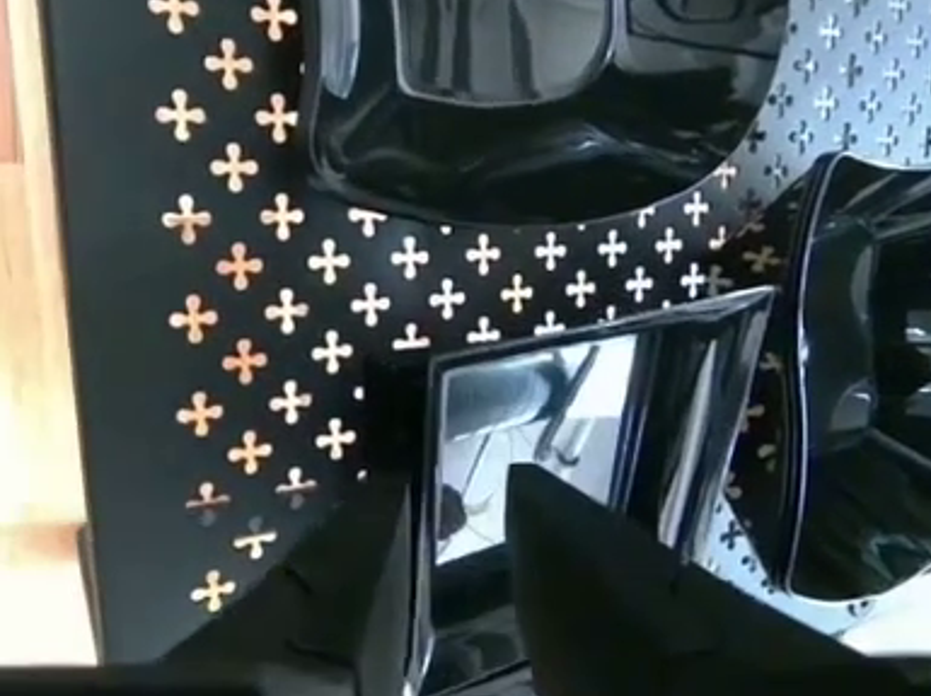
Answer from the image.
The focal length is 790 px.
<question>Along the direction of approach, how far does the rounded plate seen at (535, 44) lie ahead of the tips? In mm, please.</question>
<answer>50 mm ahead.</answer>
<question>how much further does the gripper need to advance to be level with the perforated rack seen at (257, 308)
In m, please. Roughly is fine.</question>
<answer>About 0.03 m.</answer>
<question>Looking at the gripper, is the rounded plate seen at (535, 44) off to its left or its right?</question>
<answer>Right!</answer>
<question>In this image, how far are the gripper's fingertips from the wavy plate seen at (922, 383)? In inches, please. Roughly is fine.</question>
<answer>Roughly 6 in.</answer>
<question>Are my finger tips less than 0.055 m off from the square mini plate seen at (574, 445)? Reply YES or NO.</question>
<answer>YES</answer>
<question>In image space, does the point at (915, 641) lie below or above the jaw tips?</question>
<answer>In the camera image, the point at (915, 641) is below the jaw tips.</answer>
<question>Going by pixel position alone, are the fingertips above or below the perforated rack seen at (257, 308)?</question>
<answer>The fingertips appear below the perforated rack seen at (257, 308) in the 2D image.</answer>
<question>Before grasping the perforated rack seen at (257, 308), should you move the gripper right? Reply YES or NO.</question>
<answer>NO</answer>
